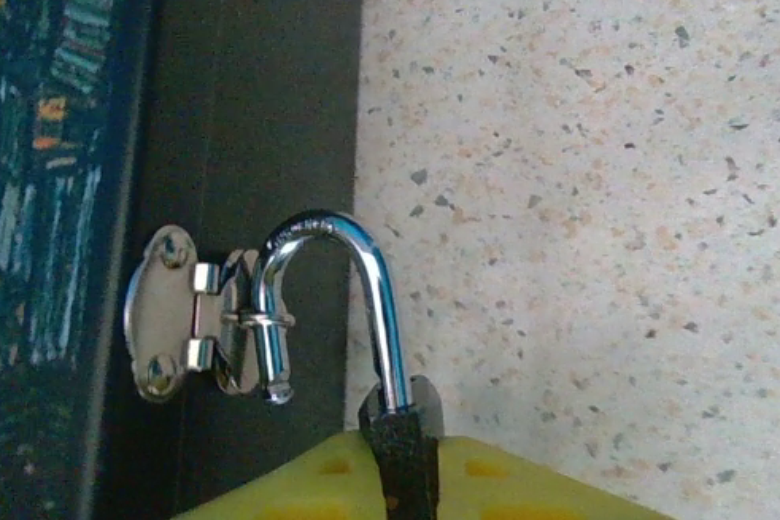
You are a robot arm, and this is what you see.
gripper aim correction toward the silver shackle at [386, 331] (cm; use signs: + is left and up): [0.4, 2.2]
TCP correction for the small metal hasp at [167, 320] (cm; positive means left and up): [3.4, 2.6]
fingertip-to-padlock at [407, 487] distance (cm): 1.1
